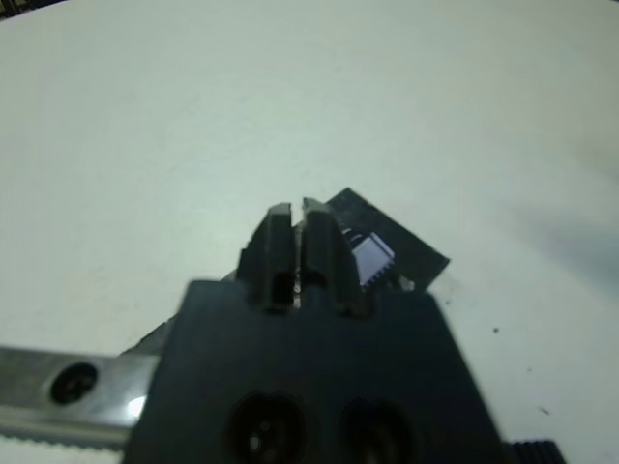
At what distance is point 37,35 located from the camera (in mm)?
223

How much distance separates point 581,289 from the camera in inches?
4.54

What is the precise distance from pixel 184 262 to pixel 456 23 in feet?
0.956

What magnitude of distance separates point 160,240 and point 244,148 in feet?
0.218

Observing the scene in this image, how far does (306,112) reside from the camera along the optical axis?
6.77 inches

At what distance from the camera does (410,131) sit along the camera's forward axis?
0.165 metres

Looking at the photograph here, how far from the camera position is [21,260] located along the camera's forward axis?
0.118 m

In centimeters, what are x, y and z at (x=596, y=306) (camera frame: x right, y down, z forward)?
(12.3, 3.0, 11.1)

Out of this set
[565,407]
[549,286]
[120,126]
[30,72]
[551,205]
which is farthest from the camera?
[30,72]

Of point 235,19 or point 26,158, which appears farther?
point 235,19

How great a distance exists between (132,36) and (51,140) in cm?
12.1

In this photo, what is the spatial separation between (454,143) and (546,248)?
7.1 cm

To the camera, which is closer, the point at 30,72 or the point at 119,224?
the point at 119,224

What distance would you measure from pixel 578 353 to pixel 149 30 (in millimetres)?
325

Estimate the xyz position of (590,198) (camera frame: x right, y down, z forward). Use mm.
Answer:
(151, -18, 141)

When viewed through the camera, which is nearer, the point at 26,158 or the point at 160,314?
the point at 160,314

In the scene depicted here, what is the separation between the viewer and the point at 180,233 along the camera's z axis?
0.127 meters

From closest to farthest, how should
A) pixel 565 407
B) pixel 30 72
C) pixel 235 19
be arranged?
pixel 565 407 → pixel 30 72 → pixel 235 19

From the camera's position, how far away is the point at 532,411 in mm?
92

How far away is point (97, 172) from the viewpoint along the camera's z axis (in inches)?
5.70

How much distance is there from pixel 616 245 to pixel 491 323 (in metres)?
0.082

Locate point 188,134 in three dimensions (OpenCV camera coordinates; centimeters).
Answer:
(-5.9, -5.6, 16.1)

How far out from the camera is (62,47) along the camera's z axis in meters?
0.212
